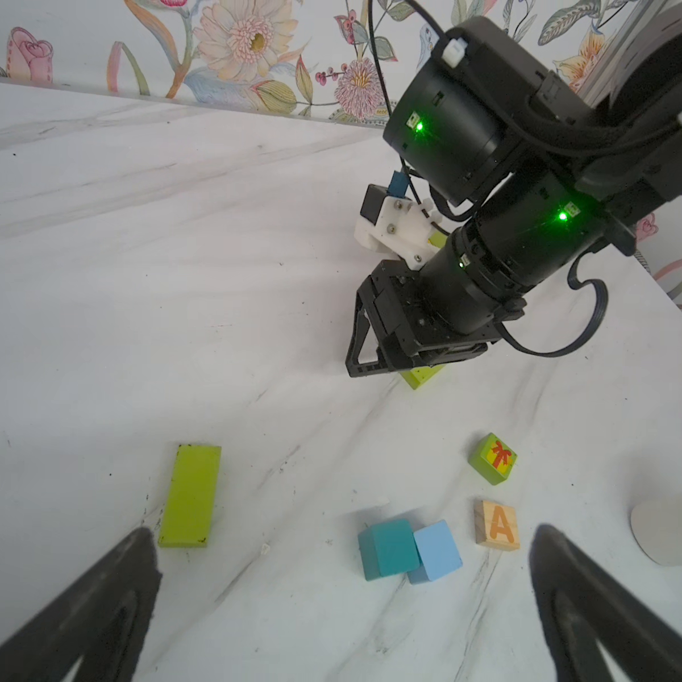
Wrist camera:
### Reading the image from its left edge, does the lime-green block at 189,507 come later than the teal cube at 386,541?
A. yes
B. no
B

### Which way would a fan aimed from the teal cube at 386,541 at the lime-green block at 189,507 push the air, right or left as seen by the camera?
A. right
B. left
B

